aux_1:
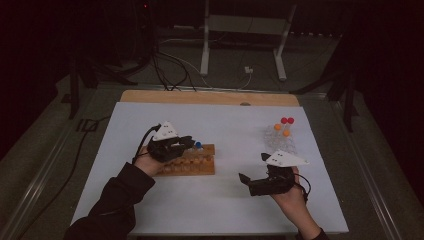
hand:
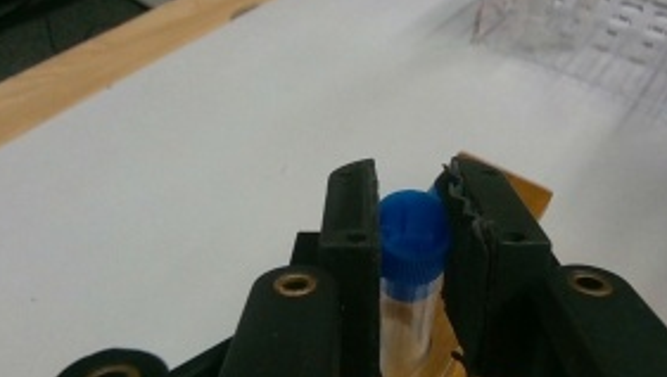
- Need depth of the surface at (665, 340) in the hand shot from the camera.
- 2.3 in.
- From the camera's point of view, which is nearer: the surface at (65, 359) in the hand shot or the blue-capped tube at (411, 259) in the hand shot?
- The blue-capped tube at (411, 259) in the hand shot.
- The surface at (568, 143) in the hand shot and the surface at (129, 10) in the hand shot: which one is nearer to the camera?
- The surface at (568, 143) in the hand shot.
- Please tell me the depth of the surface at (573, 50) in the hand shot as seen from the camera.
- 13.7 in.
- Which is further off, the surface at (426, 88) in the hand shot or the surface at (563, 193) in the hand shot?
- The surface at (426, 88) in the hand shot.
